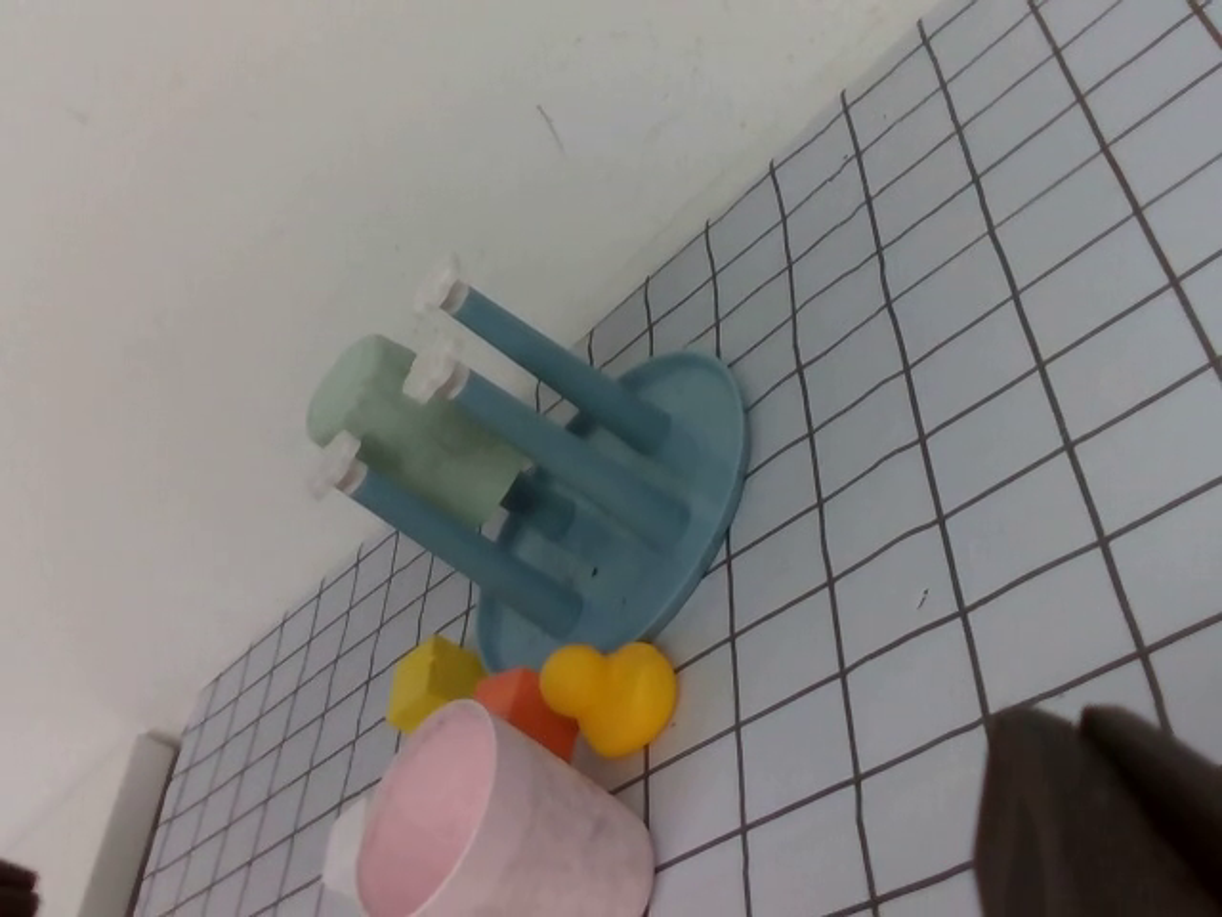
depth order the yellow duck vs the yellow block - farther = yellow block
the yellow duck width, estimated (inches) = 1.8
